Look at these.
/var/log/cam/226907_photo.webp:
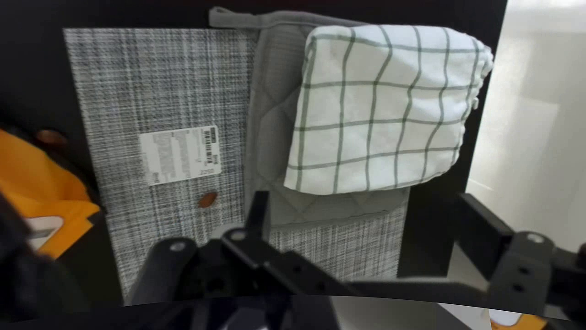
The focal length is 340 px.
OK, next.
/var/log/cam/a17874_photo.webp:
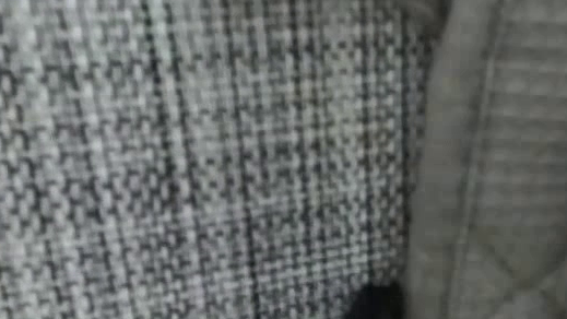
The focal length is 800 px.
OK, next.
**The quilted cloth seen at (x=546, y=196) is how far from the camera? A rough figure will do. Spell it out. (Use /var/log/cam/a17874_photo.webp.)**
sixteen centimetres

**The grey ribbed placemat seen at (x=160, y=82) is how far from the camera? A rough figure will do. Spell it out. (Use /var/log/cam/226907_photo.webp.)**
twenty-five centimetres

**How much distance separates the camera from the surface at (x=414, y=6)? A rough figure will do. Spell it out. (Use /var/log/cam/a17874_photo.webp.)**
fifteen centimetres

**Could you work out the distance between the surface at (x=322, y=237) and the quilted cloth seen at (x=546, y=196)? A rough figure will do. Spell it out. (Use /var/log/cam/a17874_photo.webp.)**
five centimetres

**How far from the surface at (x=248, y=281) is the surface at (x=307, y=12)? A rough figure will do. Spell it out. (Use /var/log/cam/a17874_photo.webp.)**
five centimetres

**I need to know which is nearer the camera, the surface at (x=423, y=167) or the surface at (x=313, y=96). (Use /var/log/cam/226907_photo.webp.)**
the surface at (x=313, y=96)

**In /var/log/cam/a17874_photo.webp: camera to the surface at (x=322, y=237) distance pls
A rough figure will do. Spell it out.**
sixteen centimetres

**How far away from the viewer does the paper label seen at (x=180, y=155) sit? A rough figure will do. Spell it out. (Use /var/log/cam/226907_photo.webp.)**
twenty-seven centimetres

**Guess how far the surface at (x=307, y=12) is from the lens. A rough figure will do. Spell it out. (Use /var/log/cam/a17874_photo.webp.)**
fifteen centimetres

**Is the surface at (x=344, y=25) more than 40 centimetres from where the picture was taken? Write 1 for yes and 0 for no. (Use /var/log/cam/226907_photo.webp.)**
0

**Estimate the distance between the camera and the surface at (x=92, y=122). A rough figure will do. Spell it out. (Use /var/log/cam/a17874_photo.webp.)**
fourteen centimetres

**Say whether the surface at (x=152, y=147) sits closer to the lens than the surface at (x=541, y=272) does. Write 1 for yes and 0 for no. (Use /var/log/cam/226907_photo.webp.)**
0

